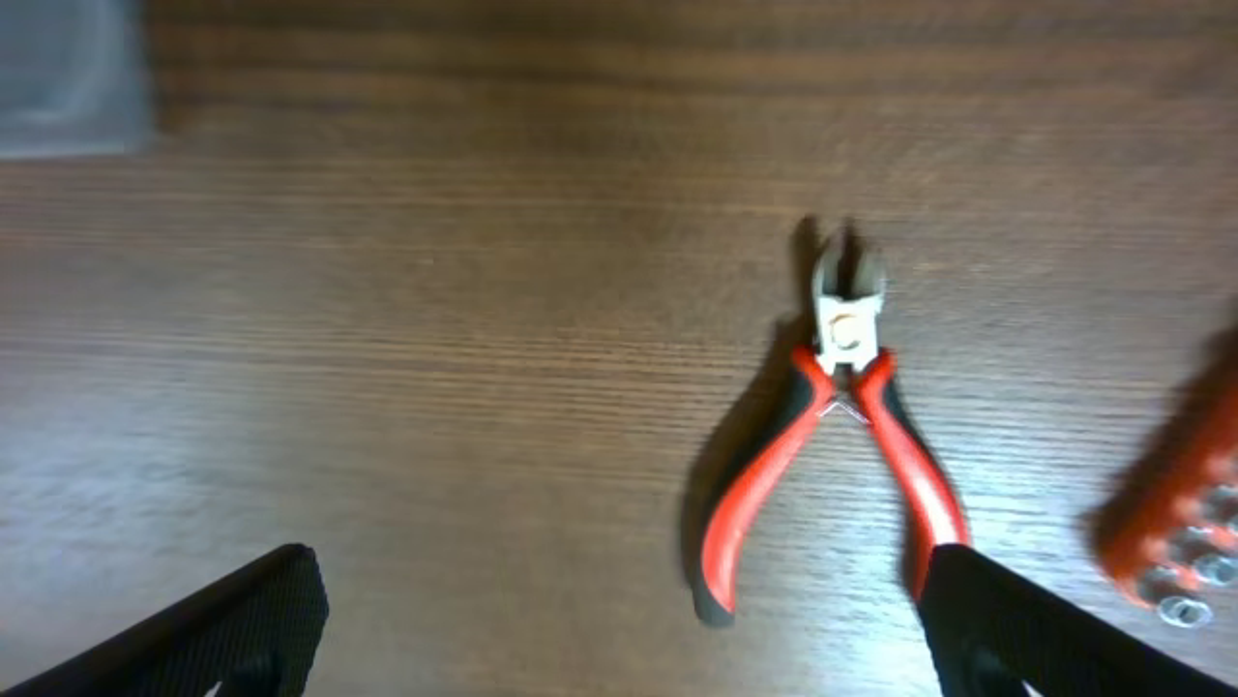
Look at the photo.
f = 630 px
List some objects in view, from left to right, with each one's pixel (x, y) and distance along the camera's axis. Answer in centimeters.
- gray plastic box: [74, 74], 16.5 cm
- red pliers: [848, 366], 15.8 cm

